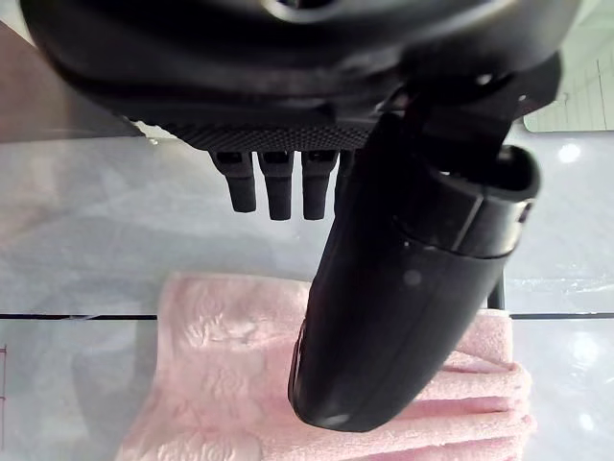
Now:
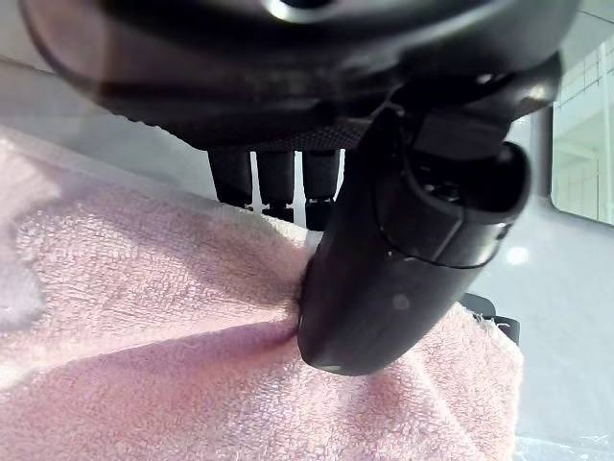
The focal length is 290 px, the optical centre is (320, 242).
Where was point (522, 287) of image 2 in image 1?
hidden
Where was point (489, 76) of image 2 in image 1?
on the gripper
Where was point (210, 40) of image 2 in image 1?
on the gripper
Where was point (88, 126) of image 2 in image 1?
hidden
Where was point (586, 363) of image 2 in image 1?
[565, 235]
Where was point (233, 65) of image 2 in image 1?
on the gripper
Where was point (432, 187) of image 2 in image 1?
on the gripper
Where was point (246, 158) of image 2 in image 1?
on the gripper
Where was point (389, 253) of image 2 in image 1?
on the gripper
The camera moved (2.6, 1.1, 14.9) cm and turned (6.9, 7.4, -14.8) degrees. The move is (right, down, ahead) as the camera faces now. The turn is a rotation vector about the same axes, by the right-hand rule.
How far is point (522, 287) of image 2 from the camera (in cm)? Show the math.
Match in image 1: hidden, so can't triangulate
Depth by eye ~ 22.3 cm
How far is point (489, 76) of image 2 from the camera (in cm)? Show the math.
Match in image 1: it moves with the camera, so can't triangulate
Depth by eye ~ 4.8 cm
